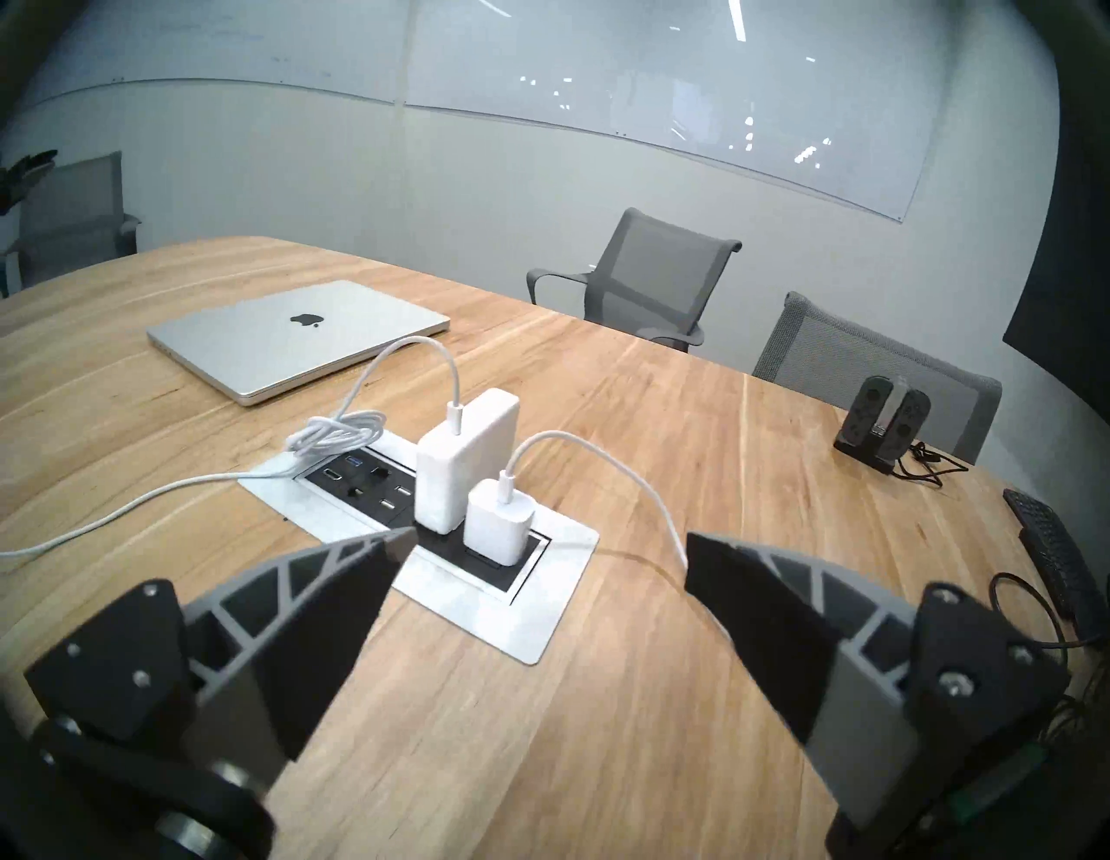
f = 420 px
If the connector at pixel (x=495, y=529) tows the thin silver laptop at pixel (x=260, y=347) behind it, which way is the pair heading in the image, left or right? right
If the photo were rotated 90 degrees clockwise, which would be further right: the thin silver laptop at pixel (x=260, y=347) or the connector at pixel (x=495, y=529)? the thin silver laptop
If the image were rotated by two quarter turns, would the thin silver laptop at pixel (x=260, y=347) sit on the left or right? right
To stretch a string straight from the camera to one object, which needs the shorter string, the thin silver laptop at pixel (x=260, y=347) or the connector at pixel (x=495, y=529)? the connector
